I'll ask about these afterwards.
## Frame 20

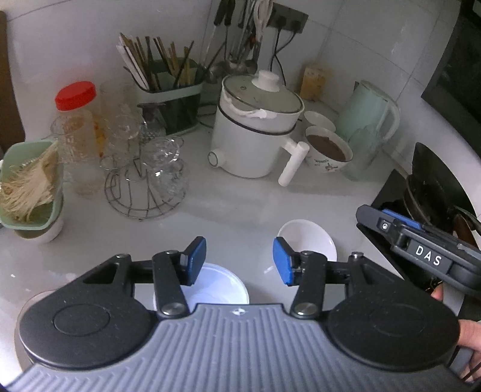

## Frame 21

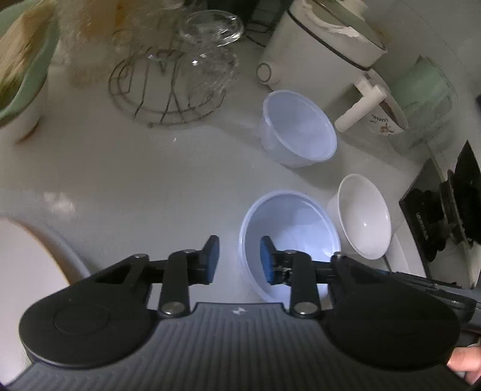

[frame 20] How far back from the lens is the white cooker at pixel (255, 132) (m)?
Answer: About 0.405 metres.
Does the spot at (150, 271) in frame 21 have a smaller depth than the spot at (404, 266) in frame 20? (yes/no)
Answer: Yes.
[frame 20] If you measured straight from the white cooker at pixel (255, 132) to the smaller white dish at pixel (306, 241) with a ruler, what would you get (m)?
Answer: About 0.226 metres.
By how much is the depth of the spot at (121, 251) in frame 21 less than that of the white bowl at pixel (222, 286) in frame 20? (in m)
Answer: 0.120 metres.
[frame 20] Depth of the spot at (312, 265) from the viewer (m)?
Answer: About 0.091 metres.
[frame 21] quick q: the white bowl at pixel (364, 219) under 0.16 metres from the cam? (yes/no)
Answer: No.
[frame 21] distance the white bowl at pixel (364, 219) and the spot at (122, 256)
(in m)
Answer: About 0.325 metres.
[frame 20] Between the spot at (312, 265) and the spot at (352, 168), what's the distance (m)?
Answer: About 0.594 metres.
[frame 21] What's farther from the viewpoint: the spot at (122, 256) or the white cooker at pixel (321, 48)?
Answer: The white cooker at pixel (321, 48).
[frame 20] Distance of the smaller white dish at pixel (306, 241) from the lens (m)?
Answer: About 0.416 metres.
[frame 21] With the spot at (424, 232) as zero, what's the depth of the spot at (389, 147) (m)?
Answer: About 0.085 metres.
